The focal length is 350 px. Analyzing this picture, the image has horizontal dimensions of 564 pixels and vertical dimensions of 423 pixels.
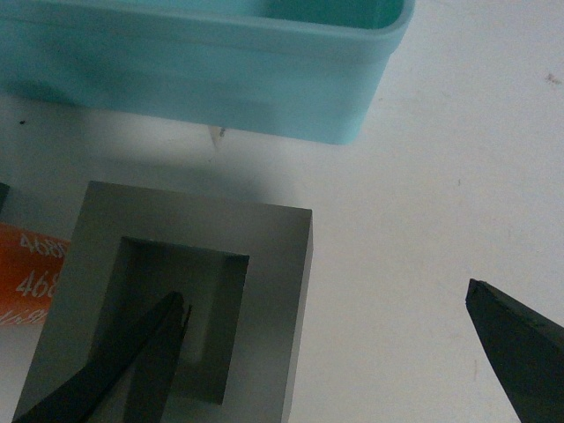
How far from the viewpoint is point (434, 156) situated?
0.687 ft

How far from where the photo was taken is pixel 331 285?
0.195m

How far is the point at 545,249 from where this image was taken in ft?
0.626

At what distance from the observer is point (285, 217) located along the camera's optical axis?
4.91 inches

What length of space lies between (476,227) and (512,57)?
0.383 feet

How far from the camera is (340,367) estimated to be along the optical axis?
0.604 feet

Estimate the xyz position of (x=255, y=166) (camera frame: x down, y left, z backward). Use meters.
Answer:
(-0.031, 0.017, -0.217)

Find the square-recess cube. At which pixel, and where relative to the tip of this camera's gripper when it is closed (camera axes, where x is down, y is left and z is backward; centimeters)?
[264,256], offset (-0.9, 1.4, -2.1)

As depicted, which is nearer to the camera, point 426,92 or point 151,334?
point 151,334

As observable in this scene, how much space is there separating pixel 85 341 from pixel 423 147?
198 mm

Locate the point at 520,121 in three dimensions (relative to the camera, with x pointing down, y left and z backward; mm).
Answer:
(-57, -144, -211)

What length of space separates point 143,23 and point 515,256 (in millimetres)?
213

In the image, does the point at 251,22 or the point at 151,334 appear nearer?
the point at 151,334

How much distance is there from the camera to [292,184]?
0.212 metres

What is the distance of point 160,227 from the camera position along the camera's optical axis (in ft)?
0.421

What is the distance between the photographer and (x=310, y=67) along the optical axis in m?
0.138

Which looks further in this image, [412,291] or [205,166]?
[205,166]

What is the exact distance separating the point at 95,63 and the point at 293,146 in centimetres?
11.4
